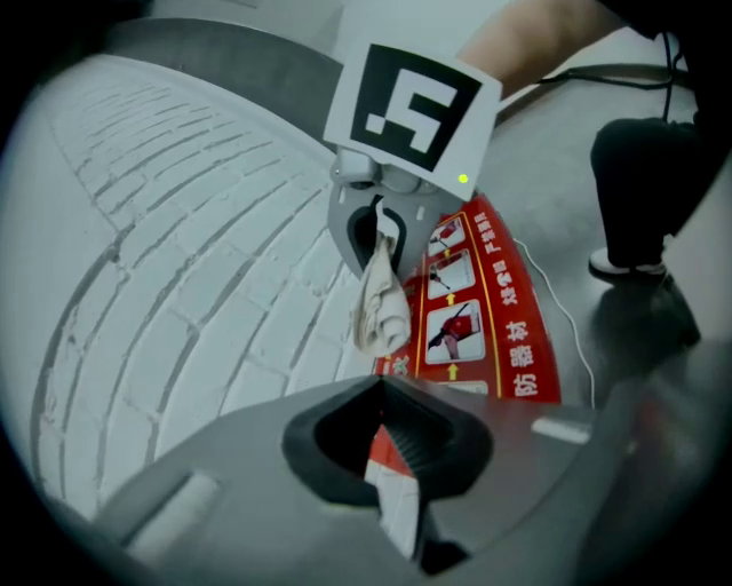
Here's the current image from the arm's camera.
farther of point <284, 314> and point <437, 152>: point <284, 314>
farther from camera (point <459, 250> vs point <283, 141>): point <283, 141>
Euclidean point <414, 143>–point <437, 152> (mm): 13
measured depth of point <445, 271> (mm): 216
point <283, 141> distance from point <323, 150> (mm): 111
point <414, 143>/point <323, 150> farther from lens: point <323, 150>
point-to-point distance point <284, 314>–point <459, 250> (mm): 258
